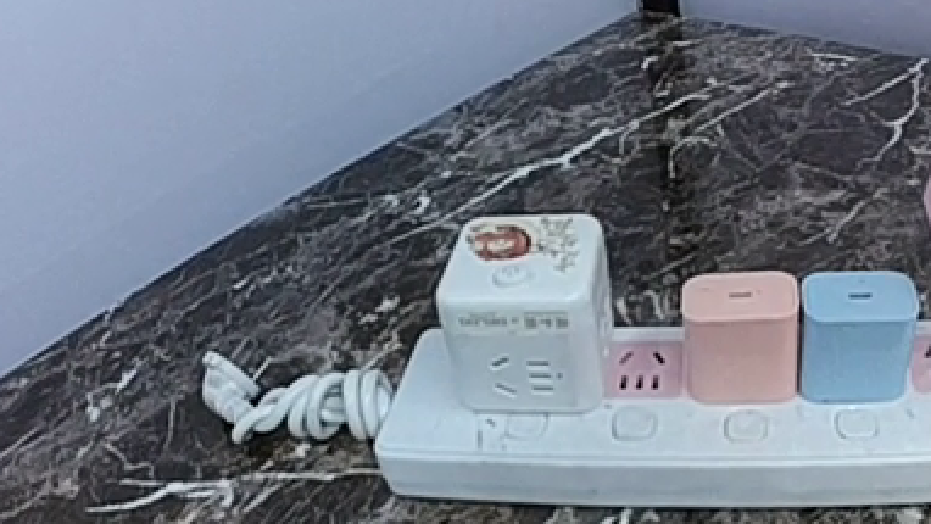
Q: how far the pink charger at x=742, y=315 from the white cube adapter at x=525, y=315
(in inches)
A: 3.0
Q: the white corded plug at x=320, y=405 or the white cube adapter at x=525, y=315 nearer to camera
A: white cube adapter
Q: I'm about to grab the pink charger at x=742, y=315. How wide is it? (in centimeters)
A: 4.0
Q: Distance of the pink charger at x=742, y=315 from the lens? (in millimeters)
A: 285
